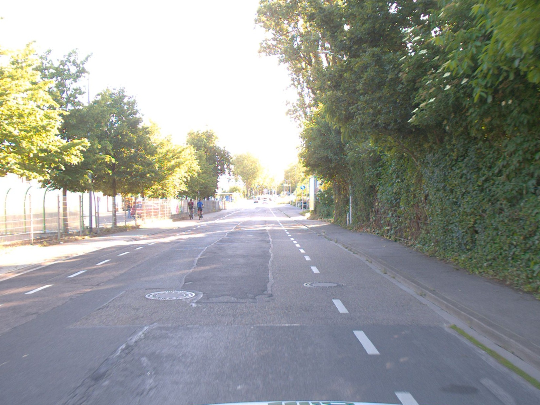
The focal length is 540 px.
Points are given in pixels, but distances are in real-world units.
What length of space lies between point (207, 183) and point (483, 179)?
55.7 metres

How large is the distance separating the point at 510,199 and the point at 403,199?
7.79m

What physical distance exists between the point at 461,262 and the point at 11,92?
40.0 feet

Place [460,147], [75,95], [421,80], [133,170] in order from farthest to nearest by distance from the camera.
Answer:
[133,170] → [75,95] → [460,147] → [421,80]

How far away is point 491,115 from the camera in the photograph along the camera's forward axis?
947cm

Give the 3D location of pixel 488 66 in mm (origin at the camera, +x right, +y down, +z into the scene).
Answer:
(3324, -1969, 8202)

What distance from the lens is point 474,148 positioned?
11.0m

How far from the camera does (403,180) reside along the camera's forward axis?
61.4ft

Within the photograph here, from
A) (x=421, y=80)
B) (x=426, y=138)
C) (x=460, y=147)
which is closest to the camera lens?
(x=421, y=80)

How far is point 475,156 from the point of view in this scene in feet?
35.3

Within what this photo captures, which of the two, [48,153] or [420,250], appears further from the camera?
[48,153]

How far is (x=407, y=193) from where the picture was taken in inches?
678

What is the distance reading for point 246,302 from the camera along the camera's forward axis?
792cm

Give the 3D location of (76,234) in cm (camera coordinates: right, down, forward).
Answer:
(-836, 131, 2375)

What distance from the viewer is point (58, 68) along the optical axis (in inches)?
929

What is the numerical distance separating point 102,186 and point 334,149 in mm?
13323

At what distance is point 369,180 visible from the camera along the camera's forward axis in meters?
22.7

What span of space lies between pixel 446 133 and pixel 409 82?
300 cm

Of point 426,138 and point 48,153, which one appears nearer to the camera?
point 426,138

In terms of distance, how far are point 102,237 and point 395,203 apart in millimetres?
12923

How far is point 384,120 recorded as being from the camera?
39.1 ft

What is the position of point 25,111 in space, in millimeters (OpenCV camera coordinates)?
(-6825, -2425, 15399)

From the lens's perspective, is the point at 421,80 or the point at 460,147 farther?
the point at 460,147
